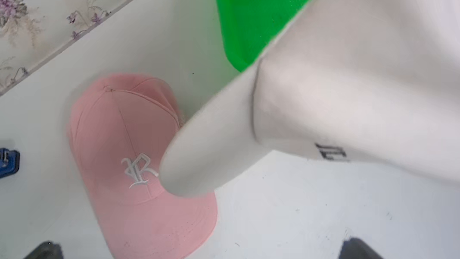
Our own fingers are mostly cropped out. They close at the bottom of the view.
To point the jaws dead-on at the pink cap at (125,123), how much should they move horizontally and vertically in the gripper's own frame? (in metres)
Left 0.097 metres; down 0.114 metres.

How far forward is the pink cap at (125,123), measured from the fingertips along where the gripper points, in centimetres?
Around 24.7 centimetres.

